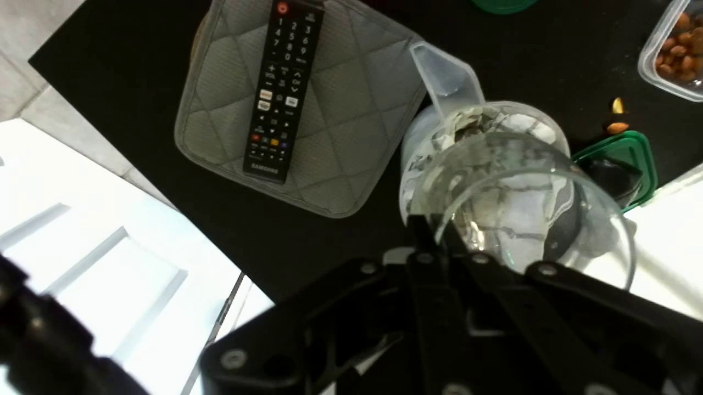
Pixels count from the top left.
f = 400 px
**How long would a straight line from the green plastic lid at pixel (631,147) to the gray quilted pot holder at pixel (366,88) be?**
roughly 28.7 cm

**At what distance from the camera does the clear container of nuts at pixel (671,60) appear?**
roughly 38.7 cm

